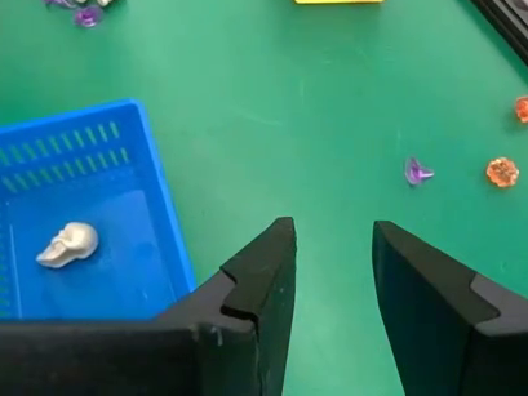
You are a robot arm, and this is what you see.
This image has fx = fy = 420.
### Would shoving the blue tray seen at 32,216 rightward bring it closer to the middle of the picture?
Yes.

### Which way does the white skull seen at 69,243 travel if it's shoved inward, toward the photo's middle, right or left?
Right.

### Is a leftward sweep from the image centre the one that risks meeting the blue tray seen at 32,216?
Yes.

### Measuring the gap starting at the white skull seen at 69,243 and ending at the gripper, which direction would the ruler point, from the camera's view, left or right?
Right.

